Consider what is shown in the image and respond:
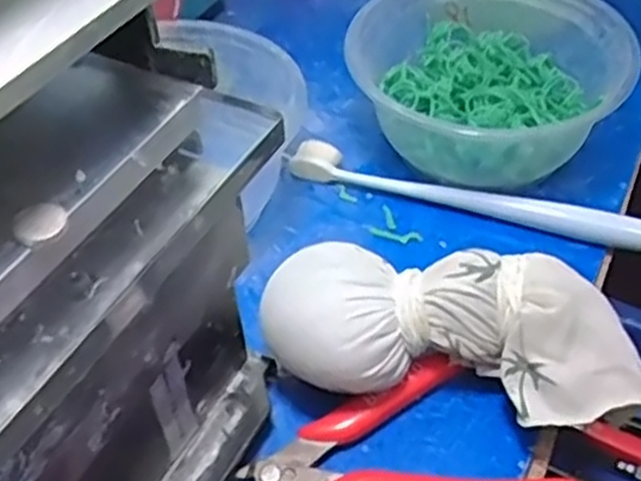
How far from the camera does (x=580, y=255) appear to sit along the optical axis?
1.183 feet

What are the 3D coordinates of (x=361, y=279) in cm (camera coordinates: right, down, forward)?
(1.5, 1.4, 28.8)

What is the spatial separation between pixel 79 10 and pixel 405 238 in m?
0.22

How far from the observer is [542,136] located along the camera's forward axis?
0.33 metres

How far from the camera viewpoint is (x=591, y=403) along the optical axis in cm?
27.9

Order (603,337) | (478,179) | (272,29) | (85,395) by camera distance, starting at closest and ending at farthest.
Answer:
(85,395) < (603,337) < (478,179) < (272,29)

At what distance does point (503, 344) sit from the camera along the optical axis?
28.9cm

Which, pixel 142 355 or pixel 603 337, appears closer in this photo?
pixel 142 355

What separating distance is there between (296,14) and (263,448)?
31.1cm

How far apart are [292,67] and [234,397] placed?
0.521 feet

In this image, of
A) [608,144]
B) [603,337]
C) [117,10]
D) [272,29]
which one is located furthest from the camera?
[272,29]

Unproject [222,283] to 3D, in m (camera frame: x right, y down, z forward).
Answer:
(-0.032, 0.014, 0.257)

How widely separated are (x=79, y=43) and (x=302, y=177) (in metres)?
0.24

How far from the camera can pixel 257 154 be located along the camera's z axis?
7.77 inches

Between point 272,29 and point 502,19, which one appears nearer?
point 502,19

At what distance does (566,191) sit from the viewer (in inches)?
15.24

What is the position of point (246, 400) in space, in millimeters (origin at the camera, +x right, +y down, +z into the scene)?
(-28, 61, 297)

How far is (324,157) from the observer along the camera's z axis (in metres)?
0.39

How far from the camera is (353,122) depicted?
42.7cm

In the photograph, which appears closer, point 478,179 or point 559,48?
point 478,179

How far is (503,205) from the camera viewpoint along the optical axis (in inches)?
14.35

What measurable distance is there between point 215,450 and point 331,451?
44mm

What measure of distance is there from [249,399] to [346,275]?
6.0 cm
